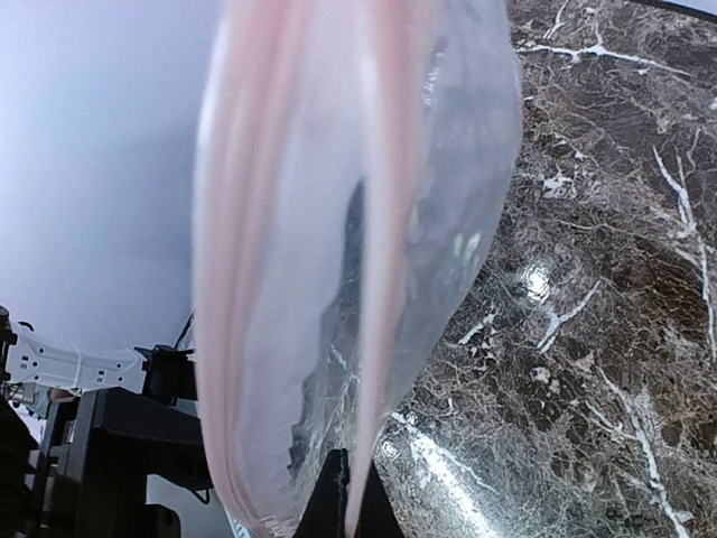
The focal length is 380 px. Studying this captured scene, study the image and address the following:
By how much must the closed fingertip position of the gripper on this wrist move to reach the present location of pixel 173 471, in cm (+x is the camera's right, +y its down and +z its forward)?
(-7.1, 2.9, 3.5)

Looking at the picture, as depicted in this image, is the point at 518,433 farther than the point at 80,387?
No

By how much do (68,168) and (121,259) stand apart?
0.19 m

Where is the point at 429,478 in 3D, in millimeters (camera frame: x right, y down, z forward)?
(70, 179, 293)

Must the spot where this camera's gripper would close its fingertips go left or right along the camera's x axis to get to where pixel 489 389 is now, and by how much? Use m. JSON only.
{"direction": "right", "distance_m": 0.113}

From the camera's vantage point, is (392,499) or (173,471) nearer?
(173,471)

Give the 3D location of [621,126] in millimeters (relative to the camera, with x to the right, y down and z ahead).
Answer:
(235, -123, 257)

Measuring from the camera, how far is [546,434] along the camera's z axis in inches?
9.41

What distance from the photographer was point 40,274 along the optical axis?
547 mm

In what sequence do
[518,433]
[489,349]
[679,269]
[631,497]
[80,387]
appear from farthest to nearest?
[80,387]
[489,349]
[518,433]
[679,269]
[631,497]

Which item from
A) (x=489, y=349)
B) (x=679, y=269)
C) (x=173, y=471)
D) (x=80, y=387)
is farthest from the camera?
(x=80, y=387)

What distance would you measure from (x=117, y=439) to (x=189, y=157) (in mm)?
559

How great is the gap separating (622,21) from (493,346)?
0.36 meters

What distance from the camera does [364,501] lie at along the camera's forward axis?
6.8 cm

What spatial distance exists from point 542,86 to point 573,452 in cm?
33.4

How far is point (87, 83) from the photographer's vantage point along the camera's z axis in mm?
434

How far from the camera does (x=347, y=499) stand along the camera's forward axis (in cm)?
7.3

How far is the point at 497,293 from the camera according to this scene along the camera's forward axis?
1.006 feet

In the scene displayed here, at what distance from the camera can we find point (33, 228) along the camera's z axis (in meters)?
0.50

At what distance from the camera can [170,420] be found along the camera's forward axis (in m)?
0.12

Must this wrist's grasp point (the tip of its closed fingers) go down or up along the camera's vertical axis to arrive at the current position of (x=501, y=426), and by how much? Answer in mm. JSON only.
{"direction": "down", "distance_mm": 70}

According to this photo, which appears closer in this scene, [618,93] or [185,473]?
[185,473]

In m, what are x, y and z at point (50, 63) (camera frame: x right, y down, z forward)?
(-0.434, -0.301, 0.386)

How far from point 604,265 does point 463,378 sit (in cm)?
14.8

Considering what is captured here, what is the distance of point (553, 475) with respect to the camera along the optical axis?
223 mm

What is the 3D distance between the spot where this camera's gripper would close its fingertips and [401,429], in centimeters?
26.0

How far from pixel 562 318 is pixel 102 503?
299 mm
